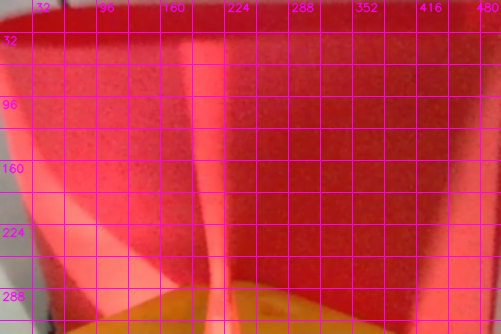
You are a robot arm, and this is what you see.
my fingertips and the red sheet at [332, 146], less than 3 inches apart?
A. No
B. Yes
B
